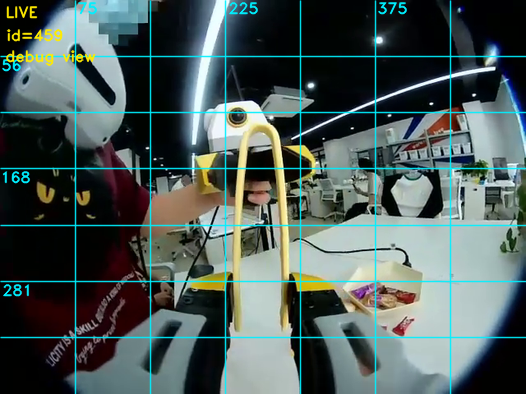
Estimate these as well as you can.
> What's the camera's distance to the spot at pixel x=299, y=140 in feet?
Roughly 17.6 ft.
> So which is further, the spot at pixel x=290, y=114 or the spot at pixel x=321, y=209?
The spot at pixel x=321, y=209.
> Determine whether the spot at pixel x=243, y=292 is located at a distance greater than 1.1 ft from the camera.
Yep.
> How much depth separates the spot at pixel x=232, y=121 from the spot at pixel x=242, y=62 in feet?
Roughly 6.2 ft.
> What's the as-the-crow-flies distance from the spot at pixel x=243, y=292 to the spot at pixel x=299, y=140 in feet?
Roughly 18.1 ft.
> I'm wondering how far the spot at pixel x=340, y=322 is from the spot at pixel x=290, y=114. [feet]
Roughly 12.8 ft.
